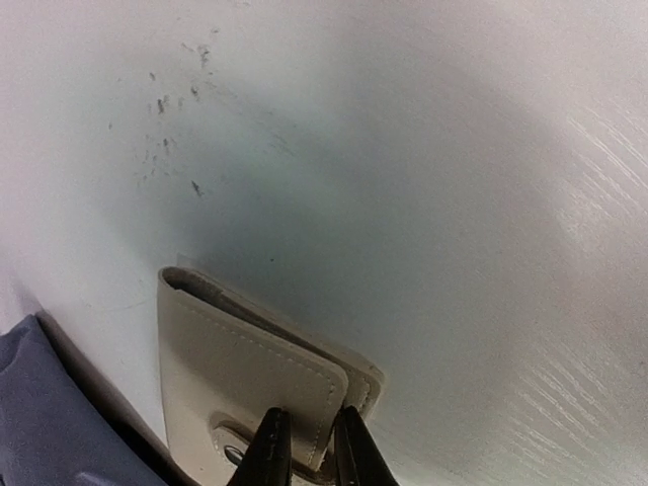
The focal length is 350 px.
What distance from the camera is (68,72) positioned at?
0.442 feet

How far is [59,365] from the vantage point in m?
0.206

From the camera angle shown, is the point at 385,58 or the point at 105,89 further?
the point at 105,89

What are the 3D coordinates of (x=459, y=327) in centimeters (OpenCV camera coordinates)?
(3.4, 2.0, 7.8)

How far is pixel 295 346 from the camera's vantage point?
0.083 meters

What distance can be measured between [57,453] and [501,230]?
24.2 cm

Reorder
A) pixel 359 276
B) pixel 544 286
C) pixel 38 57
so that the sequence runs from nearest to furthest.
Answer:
pixel 544 286 < pixel 359 276 < pixel 38 57

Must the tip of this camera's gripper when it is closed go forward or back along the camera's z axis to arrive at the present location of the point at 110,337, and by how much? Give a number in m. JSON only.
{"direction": "forward", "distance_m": 0.074}

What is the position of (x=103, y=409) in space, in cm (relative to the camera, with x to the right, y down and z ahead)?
(-17.0, 13.2, 22.1)

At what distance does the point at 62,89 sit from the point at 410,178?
0.605 feet

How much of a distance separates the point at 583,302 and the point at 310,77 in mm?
84

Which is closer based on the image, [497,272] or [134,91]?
[497,272]

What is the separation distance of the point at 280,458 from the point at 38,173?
22.6 cm

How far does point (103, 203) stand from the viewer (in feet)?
0.449

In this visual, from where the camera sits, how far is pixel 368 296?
0.087 meters

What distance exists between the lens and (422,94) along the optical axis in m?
0.069

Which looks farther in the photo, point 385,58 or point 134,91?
point 134,91

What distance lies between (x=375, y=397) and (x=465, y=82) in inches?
3.36

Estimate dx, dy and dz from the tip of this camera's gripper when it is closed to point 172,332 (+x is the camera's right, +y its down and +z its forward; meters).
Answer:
(-0.049, -0.022, 0.011)

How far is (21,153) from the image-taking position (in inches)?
7.47

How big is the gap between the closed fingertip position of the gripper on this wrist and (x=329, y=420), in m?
0.015

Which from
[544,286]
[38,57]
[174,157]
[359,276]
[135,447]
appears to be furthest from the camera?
[135,447]

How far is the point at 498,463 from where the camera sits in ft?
0.264

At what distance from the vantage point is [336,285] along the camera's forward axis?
0.297 ft

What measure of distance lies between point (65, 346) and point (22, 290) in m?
0.108

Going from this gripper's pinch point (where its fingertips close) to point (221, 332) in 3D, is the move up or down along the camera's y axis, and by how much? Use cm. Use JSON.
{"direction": "up", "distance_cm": 2.7}

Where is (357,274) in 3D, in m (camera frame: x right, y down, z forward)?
(0.010, 0.008, 0.087)
